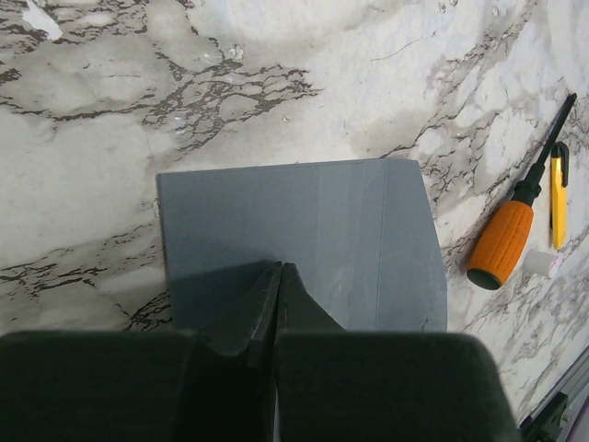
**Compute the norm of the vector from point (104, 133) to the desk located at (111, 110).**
Approx. 0.7 centimeters.

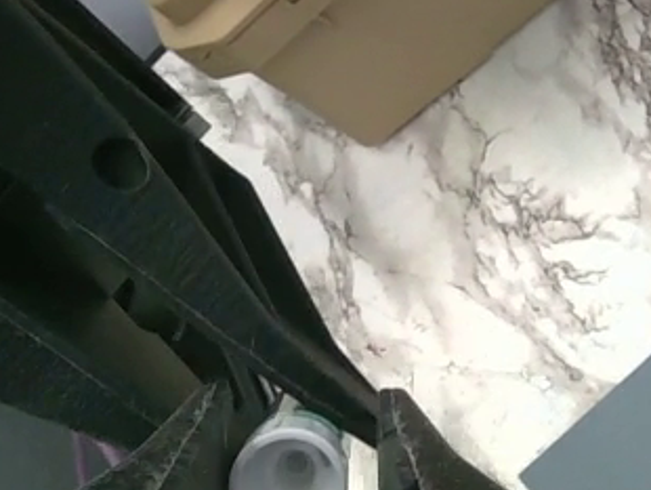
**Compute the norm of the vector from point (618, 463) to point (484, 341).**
Approx. 10.5 centimeters.

